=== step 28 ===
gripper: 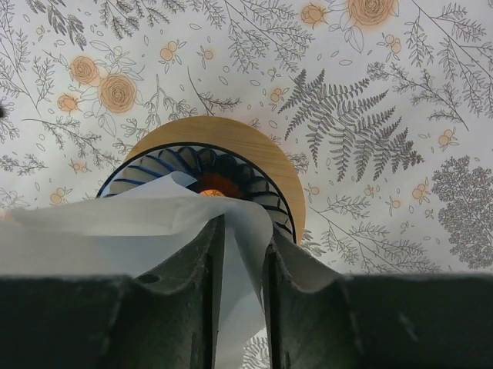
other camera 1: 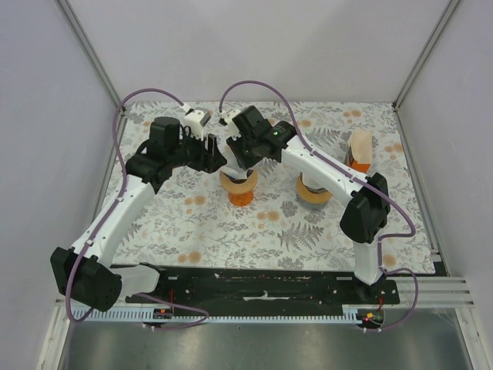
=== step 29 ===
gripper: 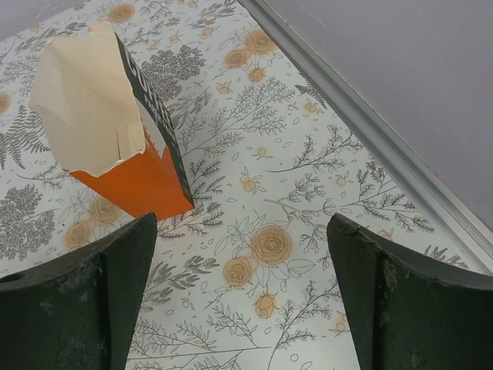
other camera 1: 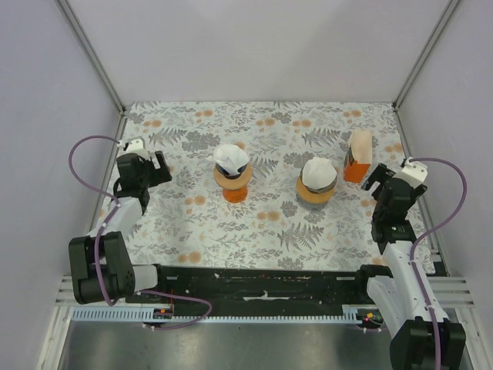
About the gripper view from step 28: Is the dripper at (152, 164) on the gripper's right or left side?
left

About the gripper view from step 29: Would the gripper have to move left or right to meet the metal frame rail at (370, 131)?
right

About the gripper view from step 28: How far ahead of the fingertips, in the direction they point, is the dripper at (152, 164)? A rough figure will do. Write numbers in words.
one inch

